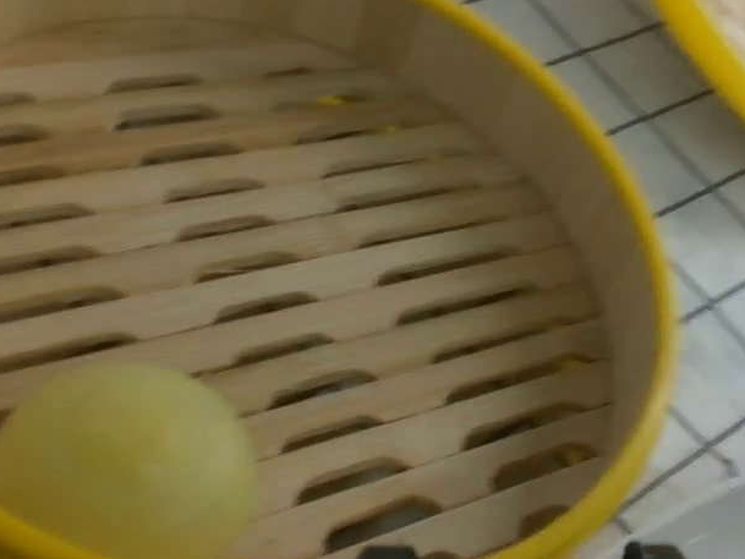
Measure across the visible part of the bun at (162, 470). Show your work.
Physical span ≈ 5.5 cm
Opposite edges: (3, 424), (255, 497)
Span in the image = sqrt((255 - 3)^2 + (497 - 424)^2) = 262 px
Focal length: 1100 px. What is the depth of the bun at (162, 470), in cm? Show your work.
Distance from the camera = focal length * physical span / span in the image = 1100 * 5.5 / 262 = 23.1 cm
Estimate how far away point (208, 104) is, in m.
0.313
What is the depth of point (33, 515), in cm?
22.1
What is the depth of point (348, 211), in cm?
31.3
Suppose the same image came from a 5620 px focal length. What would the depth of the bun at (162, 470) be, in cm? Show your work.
Distance from the camera = focal length * physical span / span in the image = 5620 * 5.5 / 262 = 118.0 cm
